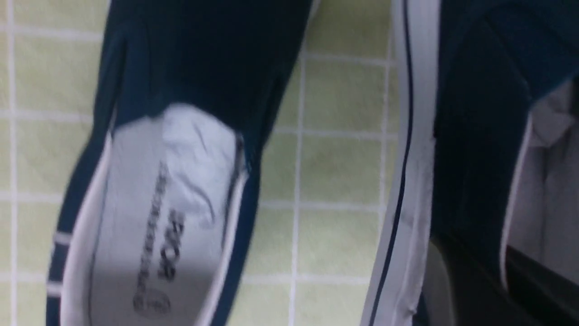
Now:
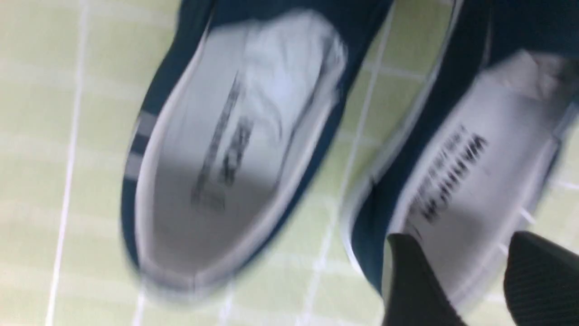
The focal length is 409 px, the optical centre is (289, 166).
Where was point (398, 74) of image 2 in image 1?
[322, 135]
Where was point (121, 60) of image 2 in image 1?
[52, 165]
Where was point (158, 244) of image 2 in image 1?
out of view
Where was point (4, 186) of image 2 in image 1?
out of view
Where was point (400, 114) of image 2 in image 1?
[332, 171]
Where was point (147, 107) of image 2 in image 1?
[62, 214]
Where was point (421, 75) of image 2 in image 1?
[344, 132]
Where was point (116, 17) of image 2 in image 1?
[42, 127]
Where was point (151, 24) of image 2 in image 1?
[77, 127]
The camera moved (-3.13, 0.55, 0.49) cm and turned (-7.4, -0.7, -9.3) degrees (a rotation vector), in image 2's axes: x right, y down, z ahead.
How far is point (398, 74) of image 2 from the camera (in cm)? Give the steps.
Match in image 1: (322, 135)
Lens distortion: small
With the camera's turn undone = (322, 135) rotated by (7.4, 0.7, 9.3) degrees = (337, 88)
Disparity in x = 337 − 398 = -61 px
Pixels from centre = 337 − 289 = 48 px
Depth = (focal length × move right − pixels from centre × move ahead) ÷ disparity = (409 × (-3.13) − 48 × 0.49) ÷ (-61) = (-1280.17 − 23.52) ÷ (-61) = -1303.69 ÷ (-61) = 21.4 cm
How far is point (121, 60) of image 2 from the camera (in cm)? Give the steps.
Match in image 1: (52, 165)
Lens distortion: small
With the camera's turn undone = (52, 165) rotated by (7.4, 0.7, 9.3) degrees = (63, 74)
Disparity in x = 63 − 121 = -58 px
Pixels from centre = 63 − 289 = -226 px
Depth = (focal length × move right − pixels from centre × move ahead) ÷ disparity = (409 × (-3.13) − (-226) × 0.49) ÷ (-58) = (-1280.17 − (-110.74)) ÷ (-58) = -1169.43 ÷ (-58) = 20.2 cm
